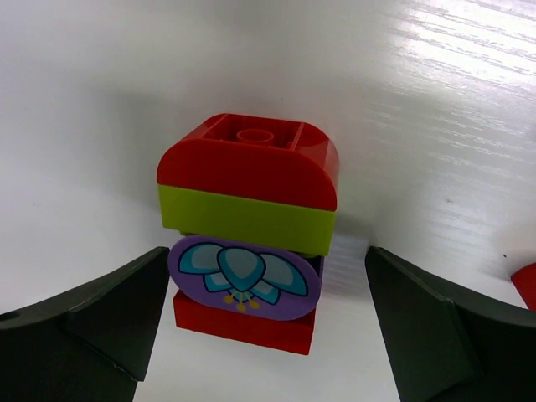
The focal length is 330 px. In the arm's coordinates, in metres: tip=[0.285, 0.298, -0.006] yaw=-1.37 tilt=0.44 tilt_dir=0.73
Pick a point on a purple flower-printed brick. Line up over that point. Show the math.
Purple flower-printed brick: at (252, 280)
Where the gripper would land: (267, 252)
Gap right in the image ≈ -0.002 m
Gap up in the image ≈ 0.001 m
Image right, in the arm's axes = (cos(yaw), sin(yaw)) = (cos(-1.37), sin(-1.37)) = (0.199, -0.980)
Image up, in the arm's axes = (-sin(yaw), cos(yaw)) = (0.980, 0.199)
Move = gap right × image right + gap up × image up = -0.002 × (0.199, -0.980) + 0.001 × (0.980, 0.199) = (0.001, 0.002) m
New position = tip + move = (0.285, 0.298) + (0.001, 0.002) = (0.286, 0.300) m
Length of the move = √(0.001² + 0.002²) = 0.002 m
Lined up before the move (within 0.02 m)? 0.002 < 0.02, so yes
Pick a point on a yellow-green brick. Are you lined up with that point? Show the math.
Yellow-green brick: at (293, 228)
Where the gripper would land: (267, 252)
Gap right in the image ≈ 0.015 m
Gap up in the image ≈ 0.028 m
Image right, in the arm's axes = (cos(yaw), sin(yaw)) = (cos(-1.37), sin(-1.37)) = (0.199, -0.980)
Image up, in the arm's axes = (-sin(yaw), cos(yaw)) = (0.980, 0.199)
Move = gap right × image right + gap up × image up = 0.015 × (0.199, -0.980) + 0.028 × (0.980, 0.199) = (0.030, -0.009) m
New position = tip + move = (0.285, 0.298) + (0.030, -0.009) = (0.315, 0.289) m
Length of the move = √(0.030² + (-0.009)²) = 0.031 m
Lined up (within 0.02 m)? 0.031 ≥ 0.02, so no
